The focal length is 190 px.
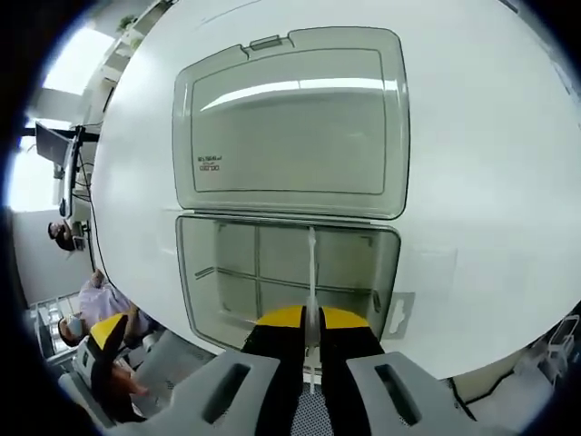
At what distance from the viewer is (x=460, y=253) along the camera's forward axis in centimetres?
12.7

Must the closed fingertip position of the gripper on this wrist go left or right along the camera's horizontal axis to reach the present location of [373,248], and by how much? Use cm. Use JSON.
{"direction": "right", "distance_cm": 4.3}

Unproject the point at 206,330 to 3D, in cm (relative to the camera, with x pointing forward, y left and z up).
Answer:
(14.5, 9.5, -10.5)

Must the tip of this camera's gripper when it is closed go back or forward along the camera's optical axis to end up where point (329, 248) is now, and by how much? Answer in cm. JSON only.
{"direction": "forward", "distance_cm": 2.4}

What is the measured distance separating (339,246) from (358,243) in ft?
0.048

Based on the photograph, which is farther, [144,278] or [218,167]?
[144,278]

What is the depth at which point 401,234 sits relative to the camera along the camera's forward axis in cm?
13.9

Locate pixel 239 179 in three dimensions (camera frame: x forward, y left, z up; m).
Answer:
(0.125, 0.045, 0.029)

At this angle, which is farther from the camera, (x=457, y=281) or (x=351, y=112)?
(x=457, y=281)

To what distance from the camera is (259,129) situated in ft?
0.365

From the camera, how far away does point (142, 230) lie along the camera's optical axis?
21.4 centimetres

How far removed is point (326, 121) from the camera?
0.101 meters

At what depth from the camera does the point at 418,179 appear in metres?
0.134

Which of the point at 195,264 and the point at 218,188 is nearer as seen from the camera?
the point at 218,188

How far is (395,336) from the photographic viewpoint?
4.03 inches

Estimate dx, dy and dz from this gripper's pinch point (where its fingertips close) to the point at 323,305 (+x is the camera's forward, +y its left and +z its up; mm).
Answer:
(28, -5, -19)

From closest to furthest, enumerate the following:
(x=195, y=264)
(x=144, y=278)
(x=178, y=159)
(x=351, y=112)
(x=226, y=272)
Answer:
(x=351, y=112), (x=178, y=159), (x=195, y=264), (x=226, y=272), (x=144, y=278)

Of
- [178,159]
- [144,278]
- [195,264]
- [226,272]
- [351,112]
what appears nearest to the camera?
[351,112]

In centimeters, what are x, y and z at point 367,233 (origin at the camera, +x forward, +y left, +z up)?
(14.4, -4.8, -1.0)

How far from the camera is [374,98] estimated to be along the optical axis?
8.8 cm

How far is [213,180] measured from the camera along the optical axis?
0.129m

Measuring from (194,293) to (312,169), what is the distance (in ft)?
0.487

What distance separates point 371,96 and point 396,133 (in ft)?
0.083

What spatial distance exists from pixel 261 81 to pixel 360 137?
0.073m

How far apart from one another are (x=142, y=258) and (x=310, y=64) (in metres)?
0.333

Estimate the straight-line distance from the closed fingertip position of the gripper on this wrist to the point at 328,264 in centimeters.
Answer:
3.3

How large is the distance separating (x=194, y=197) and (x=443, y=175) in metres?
0.205
